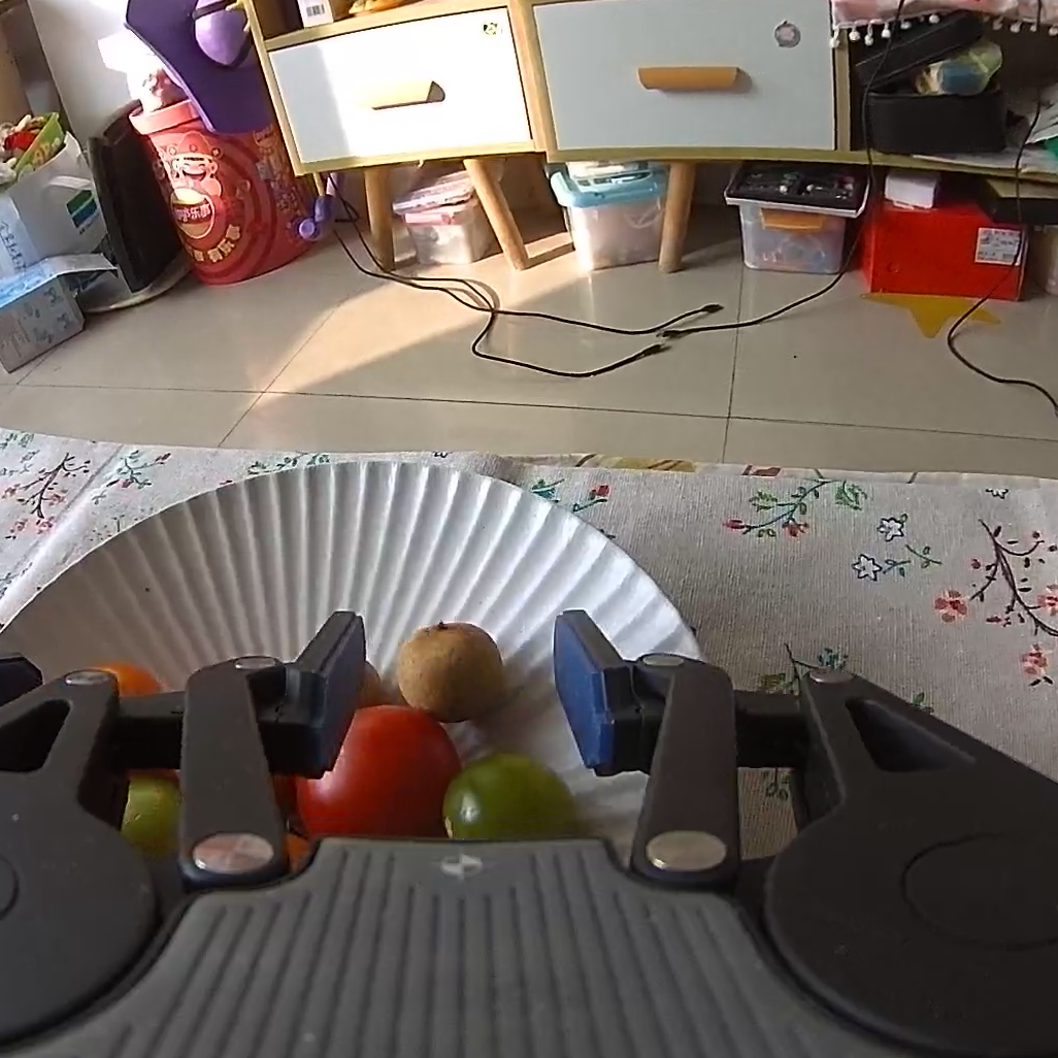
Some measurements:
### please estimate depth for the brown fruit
0.17m or so.

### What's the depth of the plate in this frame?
It's roughly 0.22m from the lens.

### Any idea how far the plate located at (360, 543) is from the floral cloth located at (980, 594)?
0.18m

